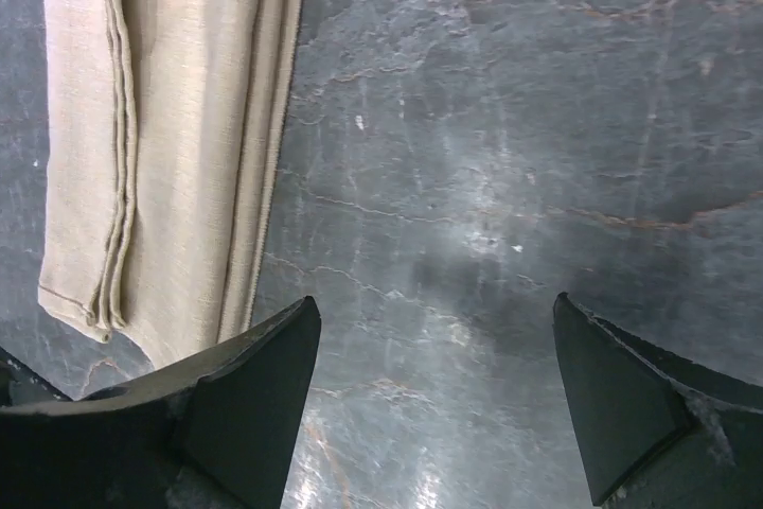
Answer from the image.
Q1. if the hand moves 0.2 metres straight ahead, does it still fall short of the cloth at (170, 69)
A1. No.

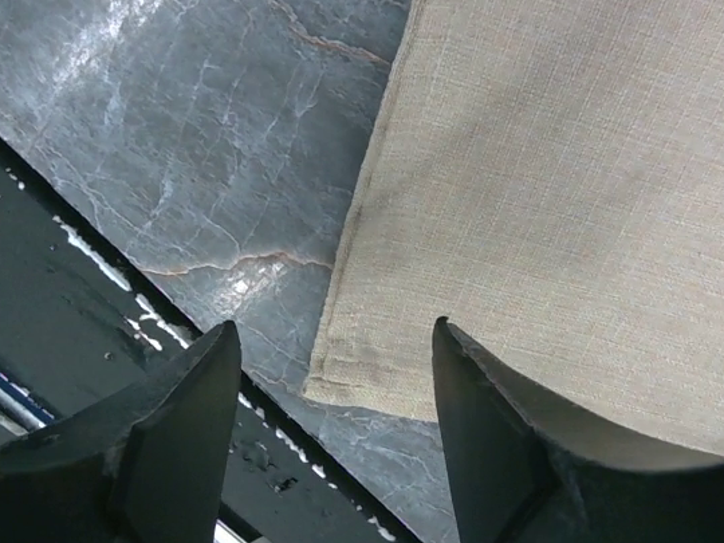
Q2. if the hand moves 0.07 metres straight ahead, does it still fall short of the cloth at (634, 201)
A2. No.

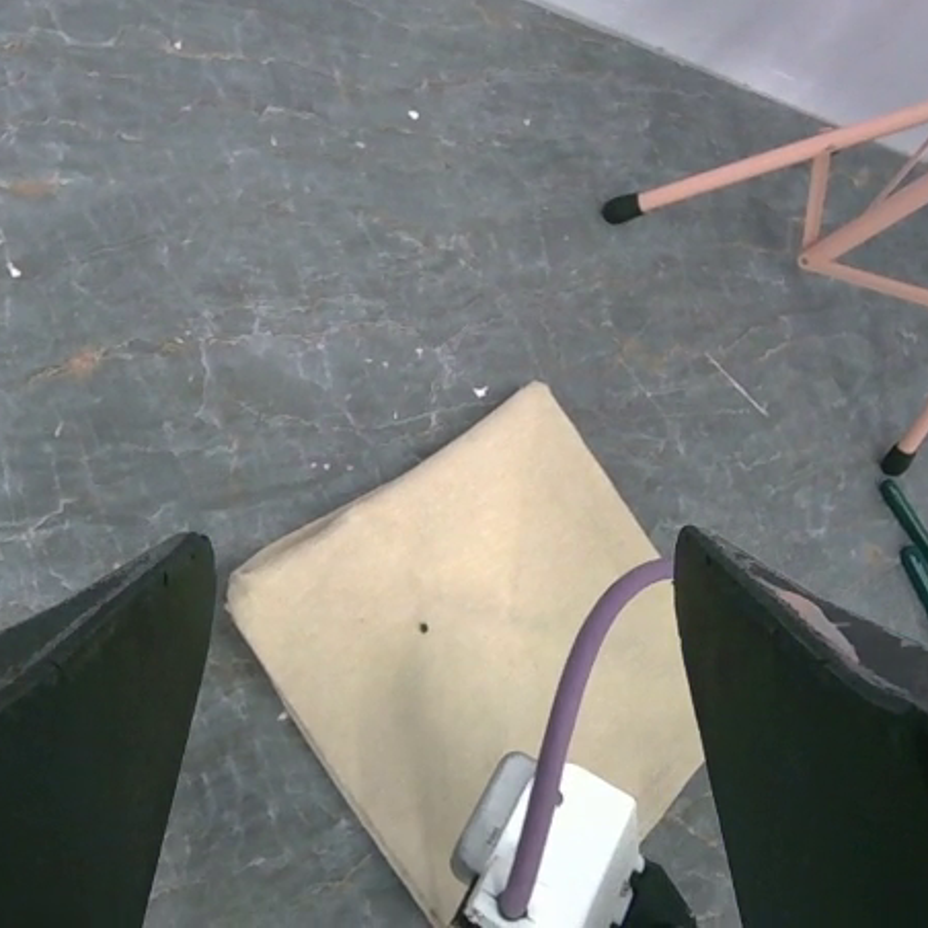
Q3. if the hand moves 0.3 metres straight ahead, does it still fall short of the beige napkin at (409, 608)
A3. No.

